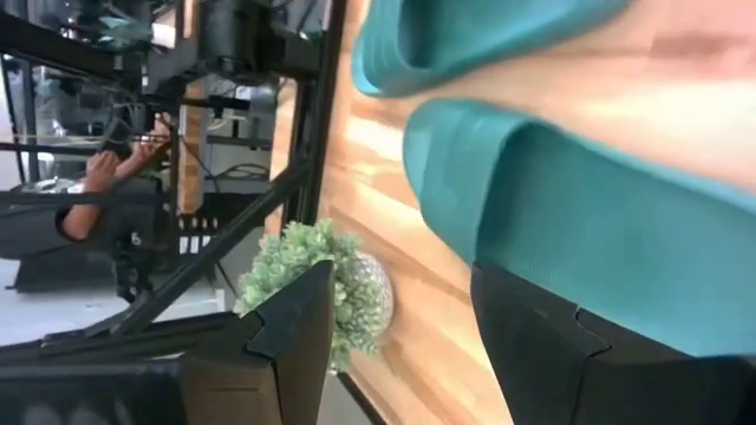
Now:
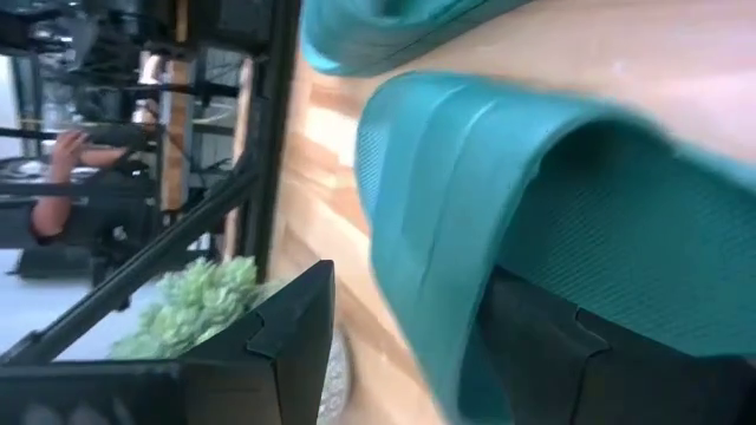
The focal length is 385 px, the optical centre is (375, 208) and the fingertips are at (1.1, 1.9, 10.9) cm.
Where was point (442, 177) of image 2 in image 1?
[464, 158]
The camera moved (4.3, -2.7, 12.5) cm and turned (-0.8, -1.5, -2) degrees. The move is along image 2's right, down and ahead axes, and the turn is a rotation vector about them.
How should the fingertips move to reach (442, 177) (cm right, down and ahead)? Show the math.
Same point in image 1: (464, 158)
Lens distortion: small
Corrected for the turn = (464, 158) rotated by (0.8, 1.5, 2) degrees = (477, 156)
Shift in x = 477 − 442 = 35 px
Pixels from centre = 477 − 375 = 102 px
Depth = (focal length × move right − pixels from centre × move ahead) ÷ shift = (385 × 4.3 − 102 × 12.5) ÷ 35 = (1655.5 − 1275) ÷ 35 = 380.5 ÷ 35 = 10.9 cm
Right of the camera = (x − centre x) × depth ÷ focal length = (442 − 375) × 10.9 ÷ 385 = 1.9 cm
Down from the camera = (y − centre y) × depth ÷ focal length = (177 − 208) × 10.9 ÷ 385 = -0.9 cm
Offset = (right, down, depth) − fingertips = (1.9, -0.9, 10.9) − (1.1, 1.9, 10.9) = (0.8, -2.8, 0.0) cm
Is that point where the fingertips would close? no
